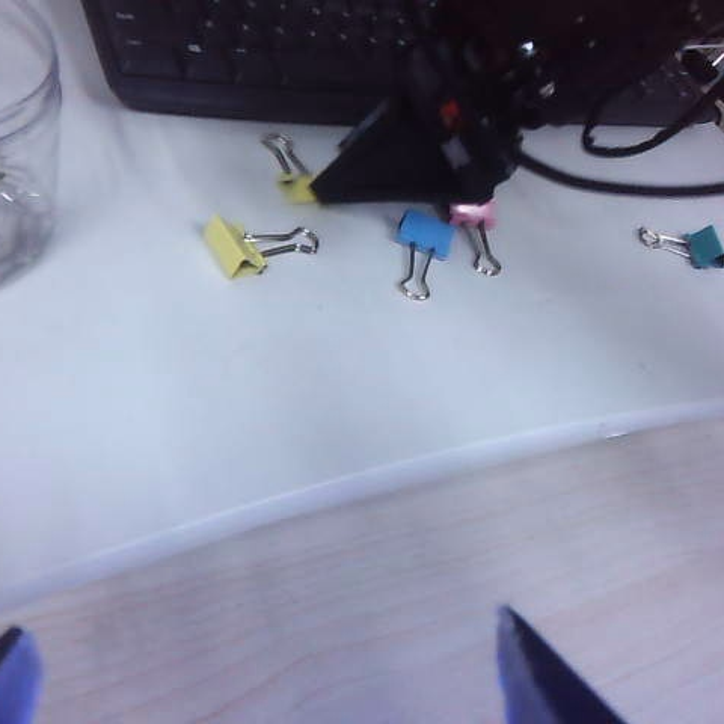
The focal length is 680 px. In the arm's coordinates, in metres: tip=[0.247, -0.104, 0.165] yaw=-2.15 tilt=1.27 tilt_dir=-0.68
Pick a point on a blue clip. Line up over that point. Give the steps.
Blue clip: at (423, 233)
Going straight down, the gripper lands: below the image
Gap right in the image ≈ 0.078 m
Gap up in the image ≈ 0.226 m
Image right, in the arm's axes = (cos(yaw), sin(yaw)) = (cos(-2.15), sin(-2.15)) = (-0.547, -0.837)
Image up, in the arm's axes = (-sin(yaw), cos(yaw)) = (0.837, -0.547)
Move = gap right * image right + gap up * image up = 0.078 * (-0.547, -0.837) + 0.226 * (0.837, -0.547) = (0.146, -0.189) m
Goal = tip + move = (0.247, -0.104) + (0.146, -0.189) = (0.393, -0.293) m
Distance to move = sqrt(0.146^2 + (-0.189)^2) = 0.239 m
Lined up before the move (within 0.02 m)? 0.239 >= 0.02, so no
